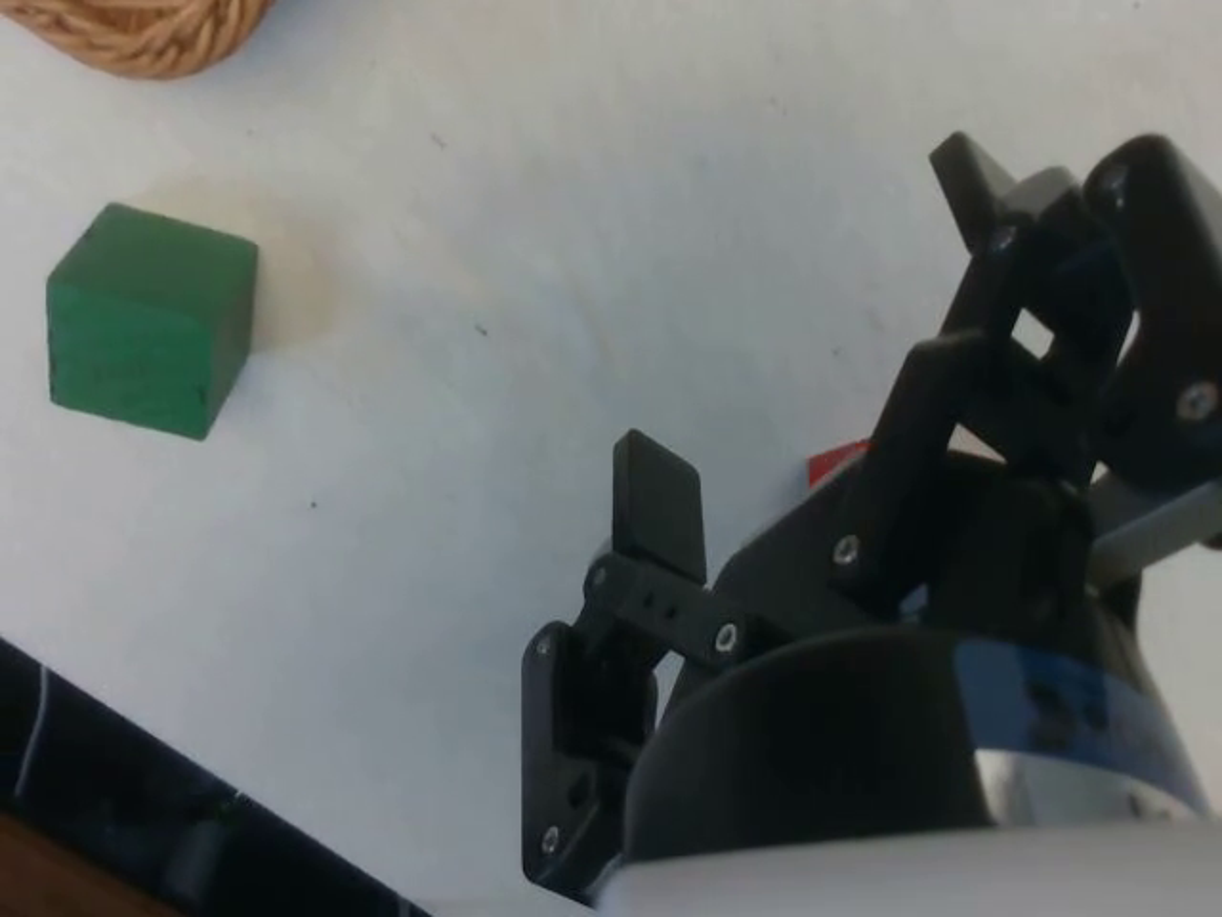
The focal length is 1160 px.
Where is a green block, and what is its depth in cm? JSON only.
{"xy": [149, 297], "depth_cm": 35.3}
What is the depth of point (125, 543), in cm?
48.4
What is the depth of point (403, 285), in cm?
39.5
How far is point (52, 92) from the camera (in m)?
0.359
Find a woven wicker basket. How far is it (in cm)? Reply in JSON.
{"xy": [142, 39], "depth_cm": 28.4}
